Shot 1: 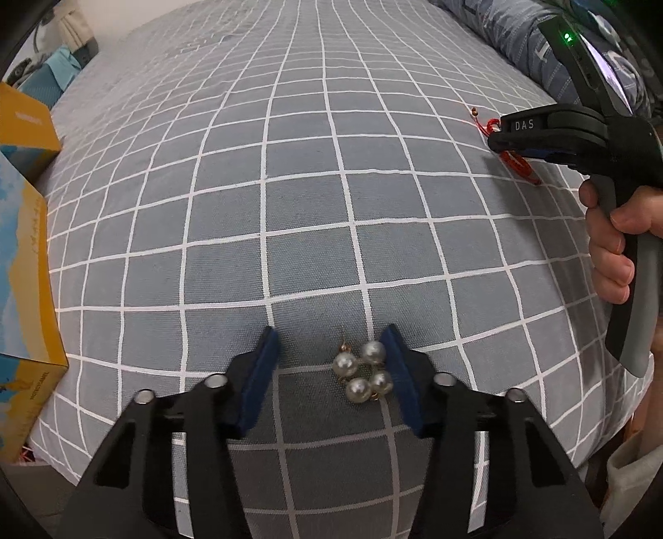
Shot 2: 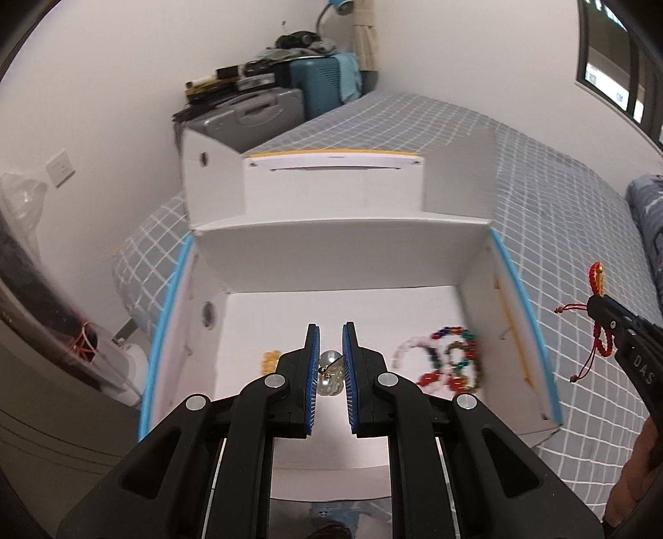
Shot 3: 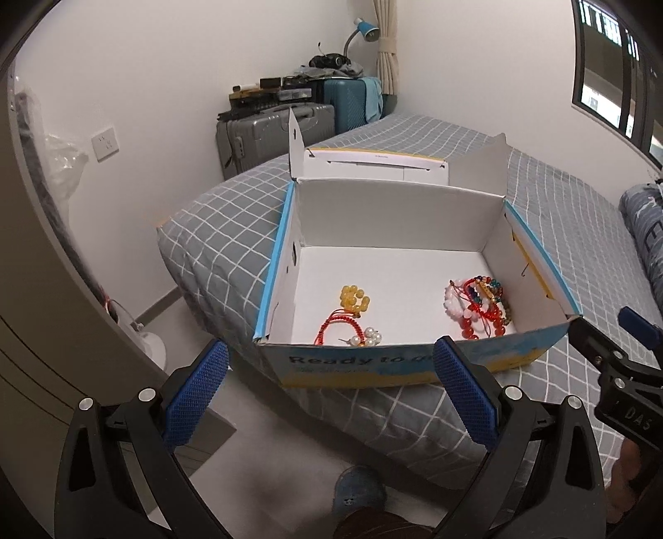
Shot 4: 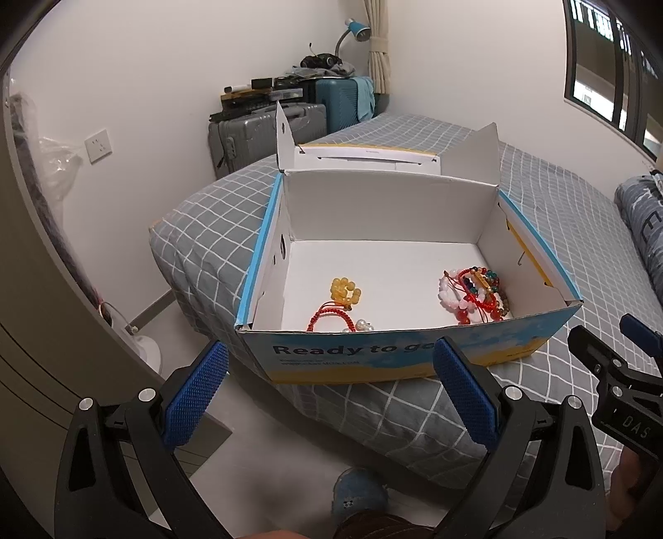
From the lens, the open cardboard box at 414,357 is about 0.192 metres away.
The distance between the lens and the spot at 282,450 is 0.618 metres.
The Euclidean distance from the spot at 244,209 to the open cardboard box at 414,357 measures 0.409 metres.
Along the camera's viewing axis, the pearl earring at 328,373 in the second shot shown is 0.113 metres out.
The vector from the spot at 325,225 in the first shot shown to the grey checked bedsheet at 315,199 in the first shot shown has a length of 0.018 metres.
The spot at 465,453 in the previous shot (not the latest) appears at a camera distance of 0.215 metres.
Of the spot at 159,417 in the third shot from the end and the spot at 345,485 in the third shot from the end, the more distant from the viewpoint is the spot at 345,485 in the third shot from the end.
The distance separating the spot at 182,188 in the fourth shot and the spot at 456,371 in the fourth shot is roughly 1.045 metres.
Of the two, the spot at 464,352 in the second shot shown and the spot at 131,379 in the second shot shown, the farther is the spot at 131,379 in the second shot shown.
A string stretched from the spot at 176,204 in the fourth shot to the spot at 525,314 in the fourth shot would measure 1.092 metres.
